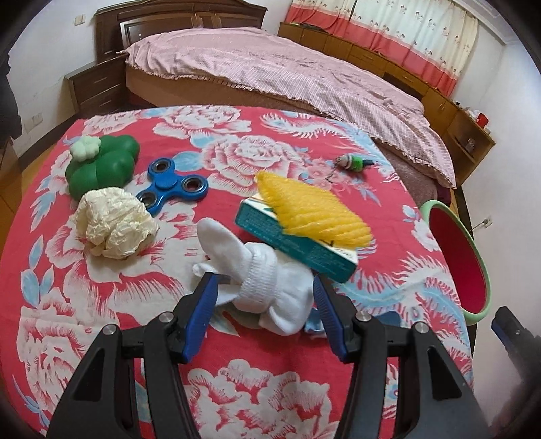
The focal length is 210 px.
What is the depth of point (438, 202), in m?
0.30
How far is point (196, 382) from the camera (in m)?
0.10
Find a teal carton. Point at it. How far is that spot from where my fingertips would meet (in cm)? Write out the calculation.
Where the fingertips would meet: pixel (267, 277), depth: about 13.1 cm
Teal carton: pixel (337, 262), depth: about 12.9 cm
Forward = object depth - fingertip depth = 12.9 - 13.1 = -0.2 cm
Right of the fingertips: about 4.5 cm
Down from the fingertips: about -0.9 cm
Total distance = sqrt(forward^2 + right^2 + down^2) = sqrt((-0.2)^2 + 4.5^2 + (-0.9)^2) = 4.6 cm
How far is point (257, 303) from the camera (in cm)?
11.0
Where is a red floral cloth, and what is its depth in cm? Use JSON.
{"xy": [252, 381], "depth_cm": 10.6}
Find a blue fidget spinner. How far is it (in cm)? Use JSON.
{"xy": [192, 188], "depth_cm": 18.2}
